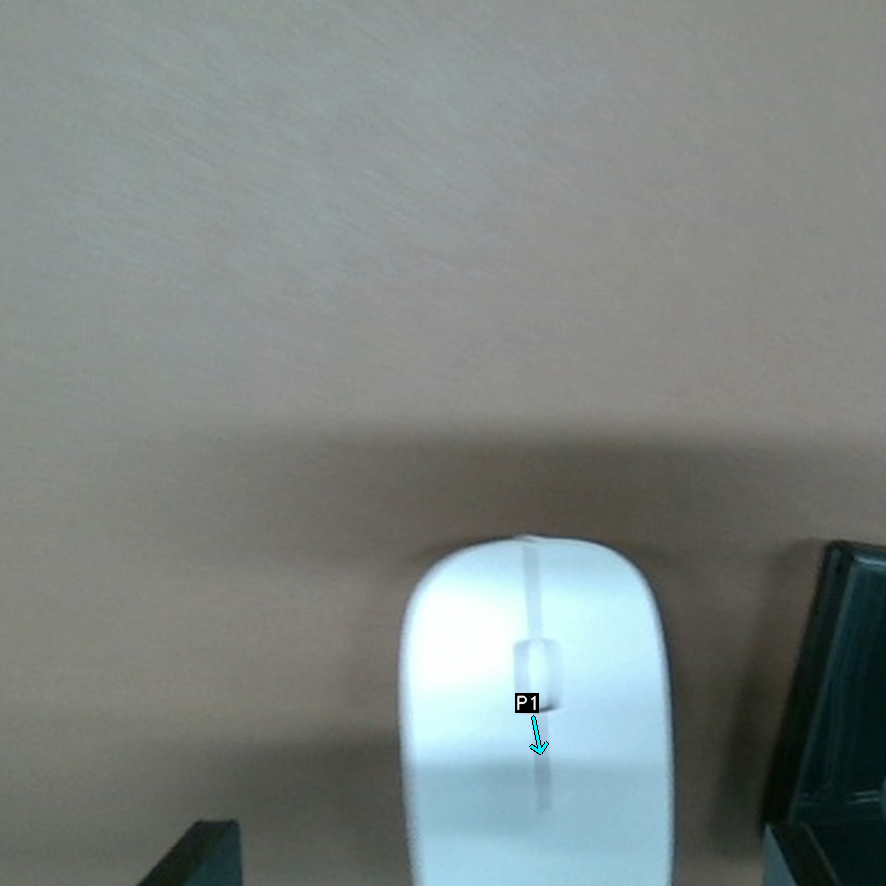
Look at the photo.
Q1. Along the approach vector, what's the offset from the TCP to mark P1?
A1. 3 cm

